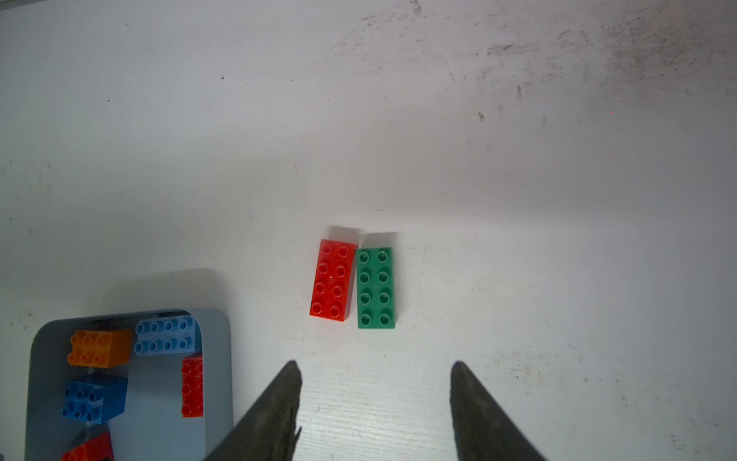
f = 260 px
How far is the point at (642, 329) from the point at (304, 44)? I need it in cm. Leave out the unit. 39.7
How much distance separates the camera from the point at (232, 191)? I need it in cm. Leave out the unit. 27.5
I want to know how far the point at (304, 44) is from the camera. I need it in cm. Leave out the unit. 28.3
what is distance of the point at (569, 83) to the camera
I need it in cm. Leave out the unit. 23.4
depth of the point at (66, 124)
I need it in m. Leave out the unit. 0.324
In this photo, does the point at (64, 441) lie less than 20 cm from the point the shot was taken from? No.
